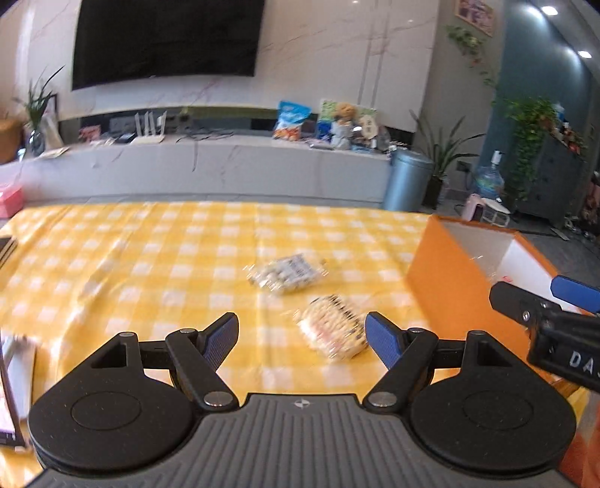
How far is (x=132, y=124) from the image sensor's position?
1428mm

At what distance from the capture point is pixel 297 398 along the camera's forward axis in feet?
0.20

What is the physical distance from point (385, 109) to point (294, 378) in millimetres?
1907

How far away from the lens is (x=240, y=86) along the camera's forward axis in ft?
4.82

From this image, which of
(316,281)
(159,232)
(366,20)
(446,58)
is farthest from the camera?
(446,58)

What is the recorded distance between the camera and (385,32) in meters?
1.38

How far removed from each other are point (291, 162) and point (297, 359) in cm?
141.5

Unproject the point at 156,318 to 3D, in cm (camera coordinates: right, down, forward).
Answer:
(-17.2, 8.0, 29.6)

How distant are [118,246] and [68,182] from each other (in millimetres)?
1517

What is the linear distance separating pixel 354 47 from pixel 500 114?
4.799ft

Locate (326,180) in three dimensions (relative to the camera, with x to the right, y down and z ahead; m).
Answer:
(0.153, -0.426, 1.653)

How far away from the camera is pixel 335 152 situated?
1.57 meters

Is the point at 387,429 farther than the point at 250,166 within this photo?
No

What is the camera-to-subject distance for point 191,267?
0.38 metres

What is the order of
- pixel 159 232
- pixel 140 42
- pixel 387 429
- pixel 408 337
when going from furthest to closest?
pixel 140 42 > pixel 159 232 > pixel 408 337 > pixel 387 429

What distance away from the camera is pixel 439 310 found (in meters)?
0.34

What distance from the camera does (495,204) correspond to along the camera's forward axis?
5.940 ft

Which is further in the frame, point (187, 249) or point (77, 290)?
point (187, 249)

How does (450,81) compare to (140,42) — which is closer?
(140,42)

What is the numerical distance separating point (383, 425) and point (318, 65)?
185.7 centimetres

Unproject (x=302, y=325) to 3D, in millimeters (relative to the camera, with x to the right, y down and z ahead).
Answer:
(1, 83, 307)

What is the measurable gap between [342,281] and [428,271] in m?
0.13

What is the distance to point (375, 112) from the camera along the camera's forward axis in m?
1.69
